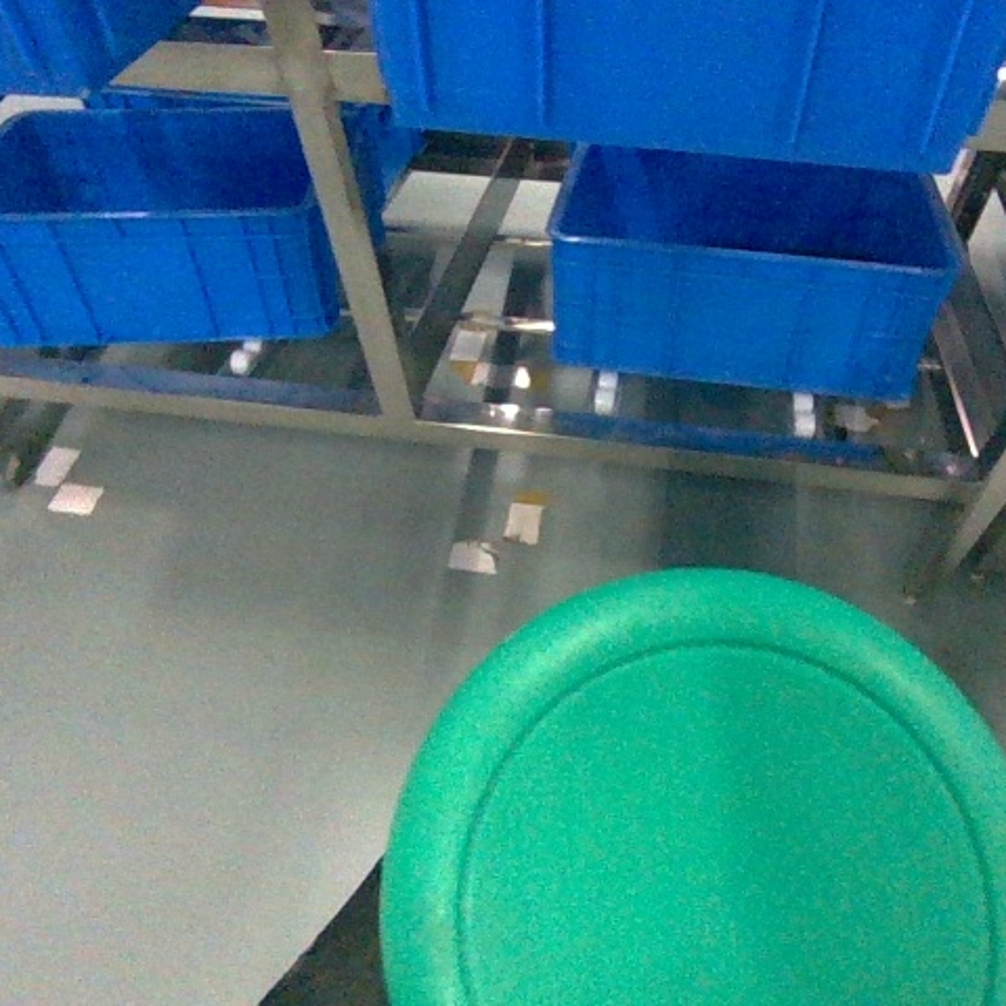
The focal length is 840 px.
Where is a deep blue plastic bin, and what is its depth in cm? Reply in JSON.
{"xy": [665, 267], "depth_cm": 88.9}
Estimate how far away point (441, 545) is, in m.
1.182
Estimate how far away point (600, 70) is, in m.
0.445
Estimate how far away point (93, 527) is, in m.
1.212
